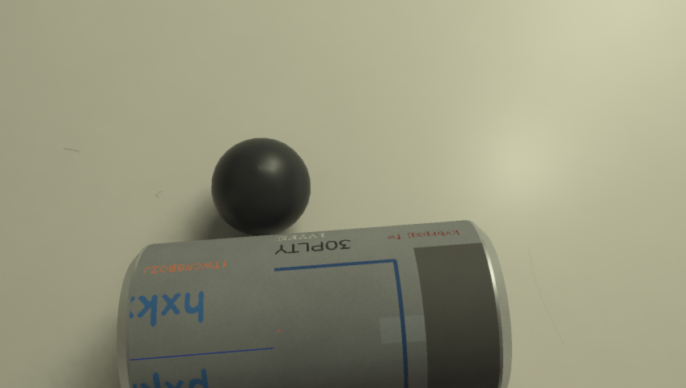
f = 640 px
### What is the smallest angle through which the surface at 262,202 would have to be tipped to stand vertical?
53°

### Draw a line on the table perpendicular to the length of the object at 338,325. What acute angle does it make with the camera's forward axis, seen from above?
5°

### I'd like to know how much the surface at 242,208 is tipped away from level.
49°

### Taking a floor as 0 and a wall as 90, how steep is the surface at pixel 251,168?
7°

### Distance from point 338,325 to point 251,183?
2.8 in

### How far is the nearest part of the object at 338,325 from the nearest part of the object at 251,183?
0.3 in

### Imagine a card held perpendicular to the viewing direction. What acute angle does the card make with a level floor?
20°

